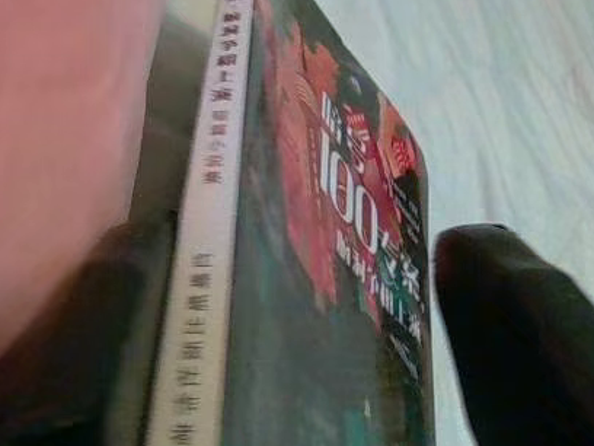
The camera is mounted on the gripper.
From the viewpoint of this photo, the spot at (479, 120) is 12.5 in away.
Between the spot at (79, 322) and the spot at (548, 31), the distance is 17.3 in.
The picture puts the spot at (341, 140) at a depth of 6.6 in.
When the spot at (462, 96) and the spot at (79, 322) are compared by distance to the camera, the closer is the spot at (79, 322).
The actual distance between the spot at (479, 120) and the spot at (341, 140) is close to 6.9 in.
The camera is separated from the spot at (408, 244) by 7.7 in.
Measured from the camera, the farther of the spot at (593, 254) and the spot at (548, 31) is the spot at (548, 31).
